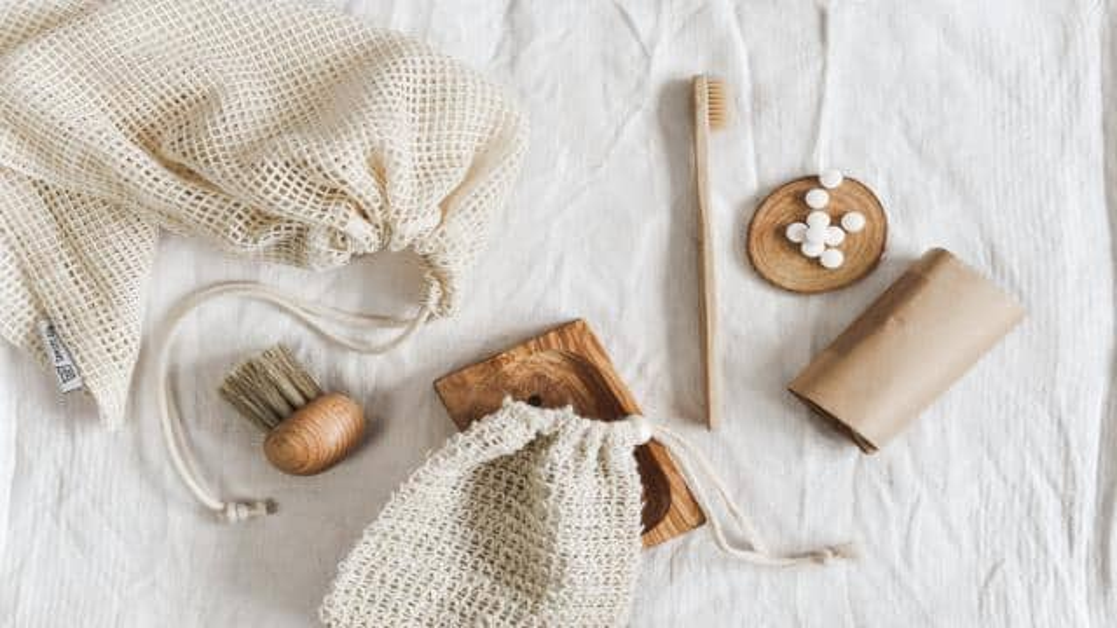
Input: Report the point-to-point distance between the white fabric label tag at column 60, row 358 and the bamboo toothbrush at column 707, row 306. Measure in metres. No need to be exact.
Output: Looks like 0.35 metres.
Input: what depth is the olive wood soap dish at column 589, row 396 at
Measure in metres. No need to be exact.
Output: The olive wood soap dish at column 589, row 396 sits about 0.90 metres away.
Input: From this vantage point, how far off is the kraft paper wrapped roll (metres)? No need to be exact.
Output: About 0.85 metres.
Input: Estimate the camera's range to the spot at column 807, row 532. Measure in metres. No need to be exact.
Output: Depth: 0.89 metres.
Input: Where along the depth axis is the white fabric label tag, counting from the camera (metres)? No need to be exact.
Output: The camera is 0.89 metres from the white fabric label tag.
